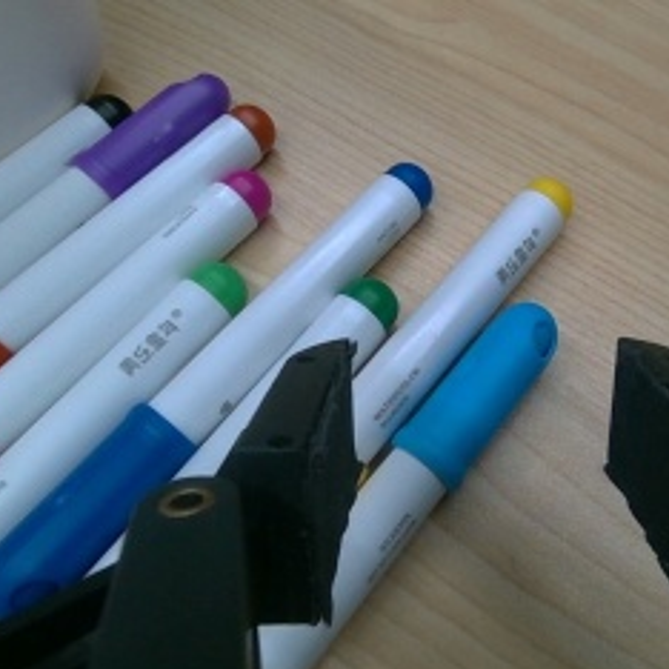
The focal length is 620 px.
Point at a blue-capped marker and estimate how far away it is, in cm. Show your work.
Location: (441, 438)
Edges: (374, 472), (428, 514)
Size in the image = √((428 − 374)² + (514 − 472)²) = 68 px
True size ≈ 1.4 cm
Distance from the camera = focal length × true size / size in the image = 620 × 1.4 / 68 = 12.8 cm
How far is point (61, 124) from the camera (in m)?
0.165
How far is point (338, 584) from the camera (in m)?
0.119
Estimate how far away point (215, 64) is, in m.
0.197
